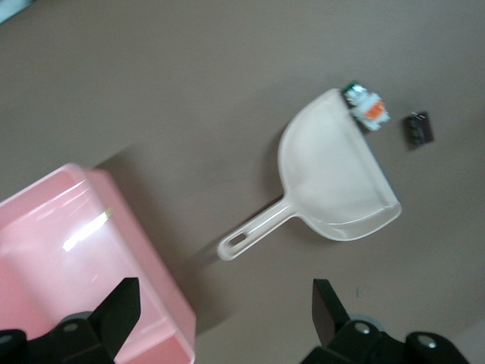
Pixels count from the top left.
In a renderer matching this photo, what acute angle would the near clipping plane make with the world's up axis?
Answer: Approx. 85°
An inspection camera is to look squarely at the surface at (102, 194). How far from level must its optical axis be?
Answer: Approx. 5°
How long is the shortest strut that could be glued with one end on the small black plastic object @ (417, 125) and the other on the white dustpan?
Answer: Approx. 6.9 cm
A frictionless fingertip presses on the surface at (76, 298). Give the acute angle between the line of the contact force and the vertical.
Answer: Approx. 0°
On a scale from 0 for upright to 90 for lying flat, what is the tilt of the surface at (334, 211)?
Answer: Approx. 89°
